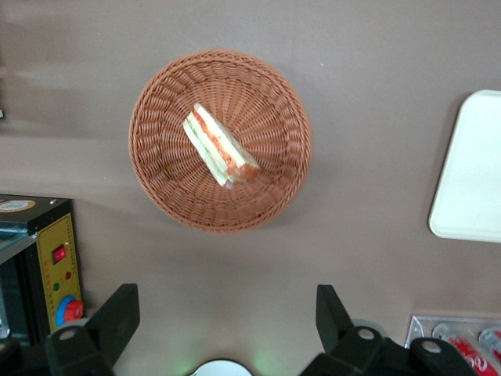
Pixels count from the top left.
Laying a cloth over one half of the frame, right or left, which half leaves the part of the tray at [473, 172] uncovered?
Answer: left
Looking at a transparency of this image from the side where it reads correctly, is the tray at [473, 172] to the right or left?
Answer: right
